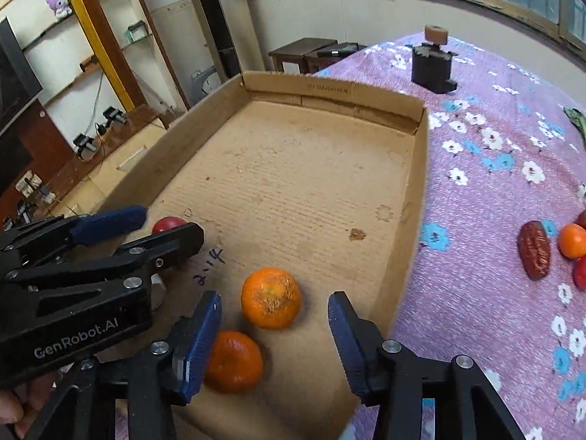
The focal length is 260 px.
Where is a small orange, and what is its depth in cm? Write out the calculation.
Pixel: (271, 296)
Edge pixels: (271, 267), (271, 329)
Size in pixels = 329 - 267 = 62 px
Actual size ~ 3.2 cm
Distance = focal length * actual size / size in pixels = 260 * 3.2 / 62 = 13.4 cm
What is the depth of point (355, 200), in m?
0.18
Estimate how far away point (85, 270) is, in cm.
8.3
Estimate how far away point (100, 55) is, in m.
1.15
